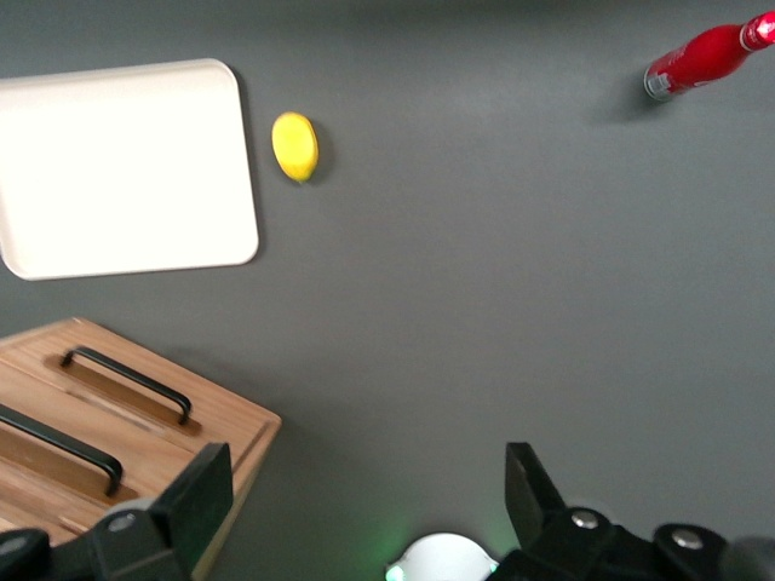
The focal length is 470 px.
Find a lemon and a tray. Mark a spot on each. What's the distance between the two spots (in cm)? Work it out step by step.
Lemon: at (294, 142), depth ≈ 59.3 cm
Tray: at (125, 172), depth ≈ 64.8 cm
Offset in the image plane ≈ 25.1 cm
Depth offset = 64.8 - 59.3 = 5.5 cm
Total distance = √(offset in the image plane² + depth offset²) = √(25.1² + 5.5²) = 25.7 cm
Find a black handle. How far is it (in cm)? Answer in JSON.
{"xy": [85, 351], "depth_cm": 56.9}
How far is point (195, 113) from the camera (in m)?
0.628
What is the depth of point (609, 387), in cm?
67.8
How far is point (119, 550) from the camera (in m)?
0.091
